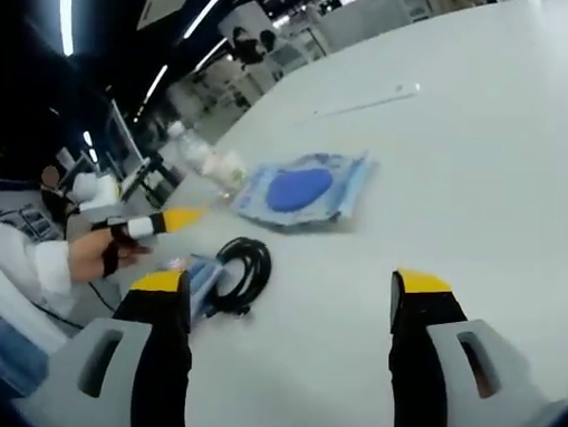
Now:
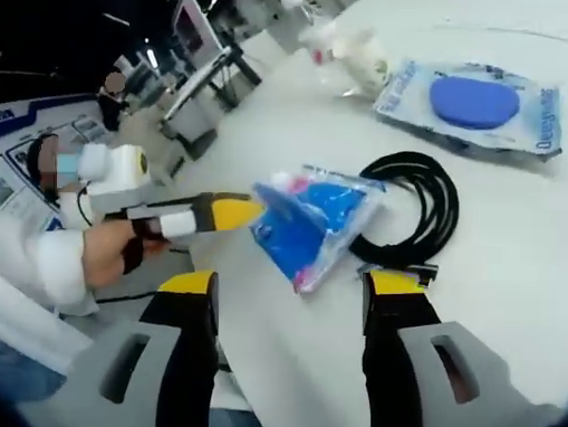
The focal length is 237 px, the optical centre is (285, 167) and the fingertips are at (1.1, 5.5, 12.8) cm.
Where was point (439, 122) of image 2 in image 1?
[269, 211]
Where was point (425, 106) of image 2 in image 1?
[264, 200]
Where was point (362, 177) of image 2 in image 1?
[217, 256]
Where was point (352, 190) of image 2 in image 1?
[209, 264]
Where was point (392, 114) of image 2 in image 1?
[241, 210]
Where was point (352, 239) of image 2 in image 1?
[202, 293]
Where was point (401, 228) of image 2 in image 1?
[231, 285]
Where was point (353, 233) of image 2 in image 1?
[201, 289]
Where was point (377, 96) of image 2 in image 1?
[234, 198]
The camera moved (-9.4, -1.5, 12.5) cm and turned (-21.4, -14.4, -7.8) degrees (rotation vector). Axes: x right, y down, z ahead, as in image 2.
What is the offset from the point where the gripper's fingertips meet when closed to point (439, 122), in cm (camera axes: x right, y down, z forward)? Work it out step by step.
Same point in image 1: (269, 211)
Lens distortion: too large to triangulate
Depth by eye ~ 19.6 cm
Right of the camera ~ 15.2 cm
Down from the camera ~ -4.4 cm
Offset = (right, down, depth) - fingertips = (15.2, -4.4, 19.6) - (1.1, 5.5, 12.8) = (14.1, -9.9, 6.8) cm
Would the fingertips close on that exact spot? no
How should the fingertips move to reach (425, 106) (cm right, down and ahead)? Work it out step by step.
Same point in image 1: (264, 200)
Lens distortion: too large to triangulate
Depth by eye ~ 22.0 cm
Right of the camera ~ 15.3 cm
Down from the camera ~ -6.6 cm
Offset = (right, down, depth) - fingertips = (15.3, -6.6, 22.0) - (1.1, 5.5, 12.8) = (14.2, -12.1, 9.2) cm
Would the fingertips close on that exact spot? no
